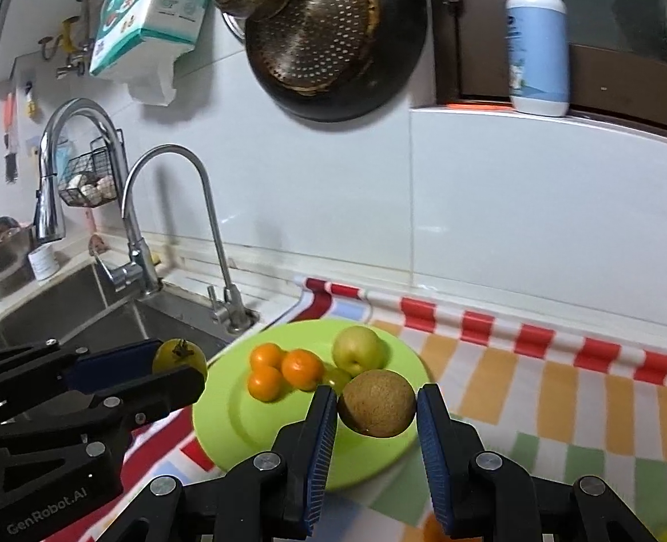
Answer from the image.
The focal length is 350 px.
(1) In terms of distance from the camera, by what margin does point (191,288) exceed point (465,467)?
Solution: 52.1 cm
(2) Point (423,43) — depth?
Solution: 28.0 cm
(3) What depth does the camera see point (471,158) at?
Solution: 31.3 cm
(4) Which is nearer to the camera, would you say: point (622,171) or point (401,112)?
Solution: Point (622,171)
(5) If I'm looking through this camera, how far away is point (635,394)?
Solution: 24.3 cm
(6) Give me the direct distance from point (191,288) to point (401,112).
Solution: 44.9 cm
